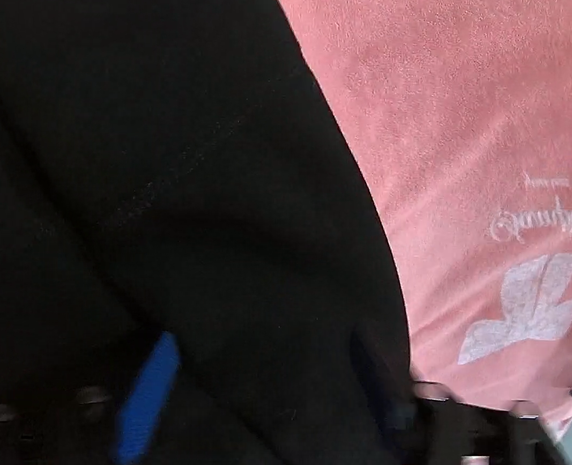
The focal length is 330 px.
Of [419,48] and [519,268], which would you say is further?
[519,268]

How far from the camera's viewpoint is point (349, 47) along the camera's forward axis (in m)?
0.266

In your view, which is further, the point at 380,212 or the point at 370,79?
the point at 380,212

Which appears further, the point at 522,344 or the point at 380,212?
the point at 522,344

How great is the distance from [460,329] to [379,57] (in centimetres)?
42.7

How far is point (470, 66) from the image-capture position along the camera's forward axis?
29.6 cm

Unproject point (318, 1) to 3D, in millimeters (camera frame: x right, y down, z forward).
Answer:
(32, -201, 239)

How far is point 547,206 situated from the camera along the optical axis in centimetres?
37.3

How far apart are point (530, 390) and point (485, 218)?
534 millimetres

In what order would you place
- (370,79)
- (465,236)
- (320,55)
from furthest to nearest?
(465,236), (370,79), (320,55)

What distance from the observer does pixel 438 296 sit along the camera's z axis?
43.3cm

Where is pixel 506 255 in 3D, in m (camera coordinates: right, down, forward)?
(0.328, 0.031, 0.414)

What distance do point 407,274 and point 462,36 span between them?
29.3 centimetres

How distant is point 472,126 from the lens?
0.325m

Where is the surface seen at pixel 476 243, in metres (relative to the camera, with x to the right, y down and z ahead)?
(0.260, 0.013, 0.402)

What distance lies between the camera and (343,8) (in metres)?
0.252

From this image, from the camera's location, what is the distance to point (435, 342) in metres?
0.479

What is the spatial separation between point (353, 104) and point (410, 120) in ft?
0.245

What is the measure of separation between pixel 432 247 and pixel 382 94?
202 mm

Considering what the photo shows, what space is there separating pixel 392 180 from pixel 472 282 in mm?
238

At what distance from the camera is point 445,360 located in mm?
504

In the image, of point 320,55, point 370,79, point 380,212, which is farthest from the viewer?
point 380,212

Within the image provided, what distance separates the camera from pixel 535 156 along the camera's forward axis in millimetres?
343
